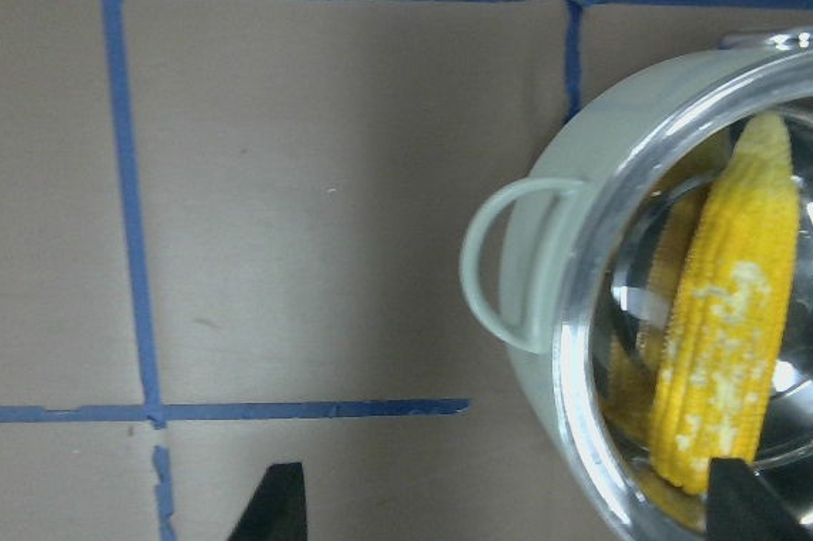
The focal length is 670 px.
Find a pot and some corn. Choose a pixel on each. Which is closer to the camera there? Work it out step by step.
Pot: pixel (595, 194), depth ≈ 24.8 cm
Corn: pixel (725, 328), depth ≈ 30.5 cm
Comparison: 24.8 < 30.5
Closer: pot
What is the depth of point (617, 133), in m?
0.271
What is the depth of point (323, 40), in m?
0.356
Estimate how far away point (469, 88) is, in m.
0.367
